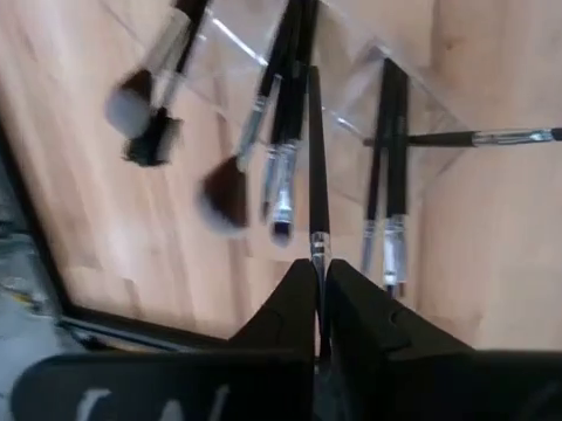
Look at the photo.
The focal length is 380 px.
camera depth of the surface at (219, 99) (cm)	28
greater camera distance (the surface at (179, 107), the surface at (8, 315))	surface at (8, 315)
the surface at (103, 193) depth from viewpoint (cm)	36
